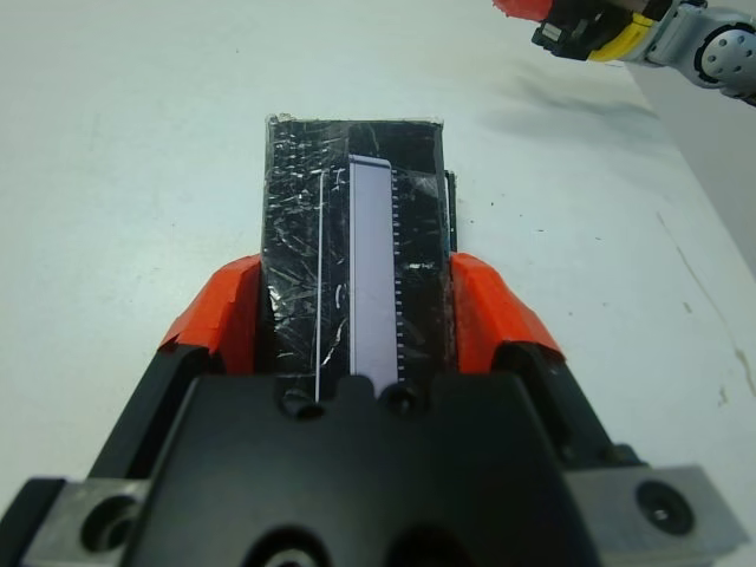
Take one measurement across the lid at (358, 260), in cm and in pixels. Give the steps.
Actual size ≈ 5.9 cm
Edges: (261, 260), (448, 260)
Size in pixels = 448 − 261 = 187 px
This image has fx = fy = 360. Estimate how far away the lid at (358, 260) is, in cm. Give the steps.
Distance = focal length × actual size / size in pixels = 360 × 5.9 / 187 = 11.4 cm
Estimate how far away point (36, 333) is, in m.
0.140
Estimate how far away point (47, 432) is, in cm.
12.1
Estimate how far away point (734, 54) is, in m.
0.218
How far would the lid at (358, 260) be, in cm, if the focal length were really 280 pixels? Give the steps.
Distance = focal length × actual size / size in pixels = 280 × 5.9 / 187 = 8.8 cm
